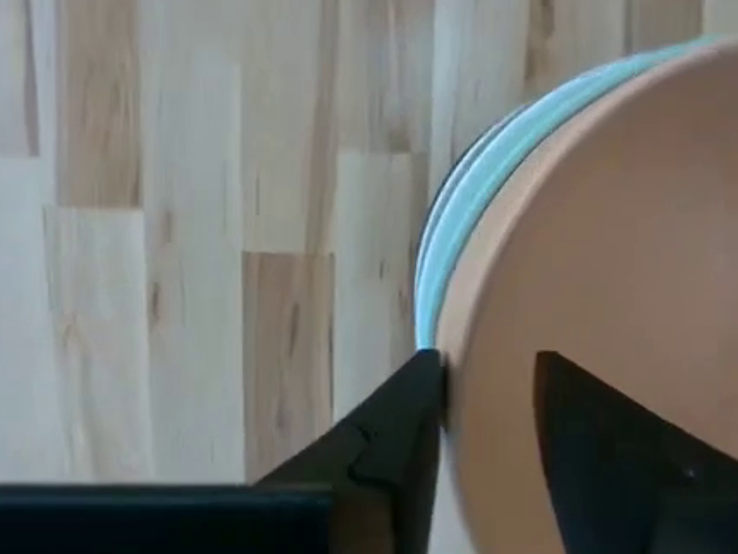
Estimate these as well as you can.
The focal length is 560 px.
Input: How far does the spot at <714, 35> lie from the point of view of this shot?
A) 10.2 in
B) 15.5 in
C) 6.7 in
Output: A
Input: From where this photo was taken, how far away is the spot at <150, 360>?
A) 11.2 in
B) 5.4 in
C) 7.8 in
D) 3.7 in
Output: A
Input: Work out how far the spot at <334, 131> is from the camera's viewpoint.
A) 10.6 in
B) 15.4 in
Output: A
